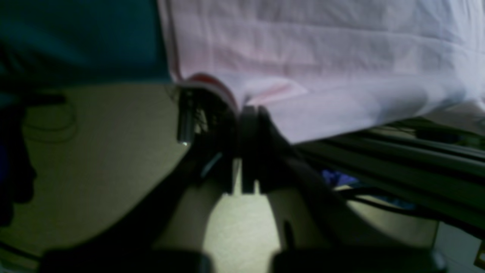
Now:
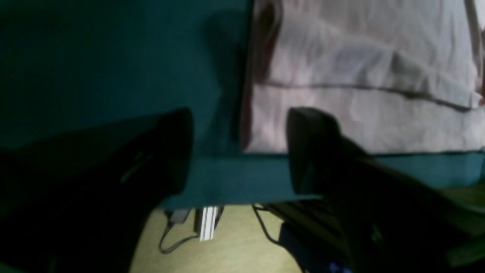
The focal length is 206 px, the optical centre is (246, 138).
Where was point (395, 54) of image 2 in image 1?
out of view
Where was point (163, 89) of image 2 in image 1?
out of view
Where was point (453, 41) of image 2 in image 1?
out of view
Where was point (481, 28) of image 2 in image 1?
out of view
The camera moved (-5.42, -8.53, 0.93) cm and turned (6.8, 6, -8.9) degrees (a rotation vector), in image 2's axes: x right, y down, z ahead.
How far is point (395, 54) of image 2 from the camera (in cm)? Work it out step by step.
Same point in image 1: out of view, so can't triangulate
Depth: about 18.6 cm
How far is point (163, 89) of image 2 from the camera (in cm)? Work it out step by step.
Same point in image 1: out of view, so can't triangulate
Depth: about 10.7 cm
